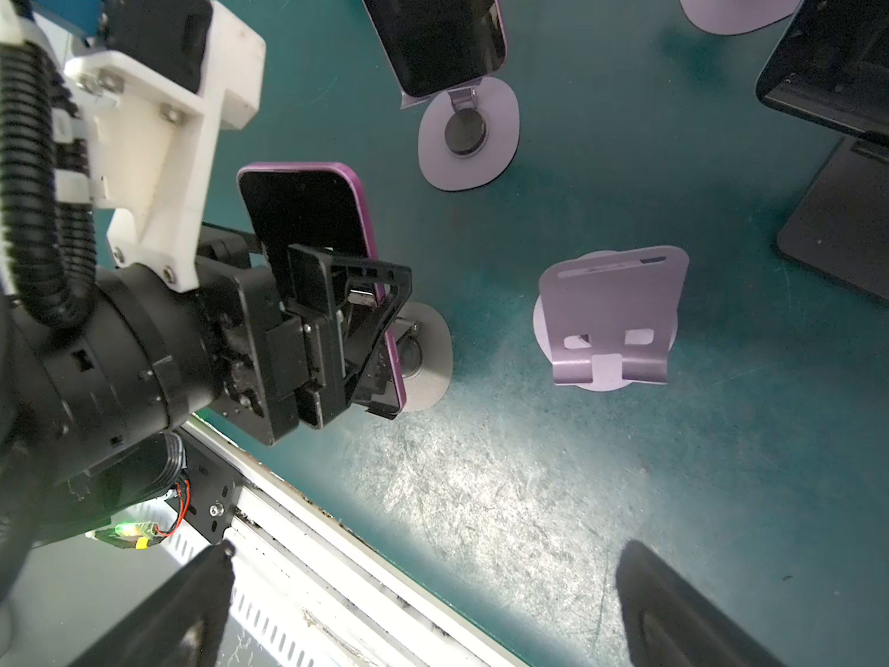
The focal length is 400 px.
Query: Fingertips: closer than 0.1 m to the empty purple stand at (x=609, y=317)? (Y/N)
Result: N.
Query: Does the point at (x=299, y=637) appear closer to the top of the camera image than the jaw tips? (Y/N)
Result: N.
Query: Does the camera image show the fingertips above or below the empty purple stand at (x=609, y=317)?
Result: Below.
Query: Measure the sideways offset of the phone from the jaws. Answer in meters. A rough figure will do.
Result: Left: 0.05 m.
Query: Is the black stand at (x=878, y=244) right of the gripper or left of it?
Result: Right.
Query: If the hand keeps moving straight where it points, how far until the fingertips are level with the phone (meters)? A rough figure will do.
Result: 0.13 m.
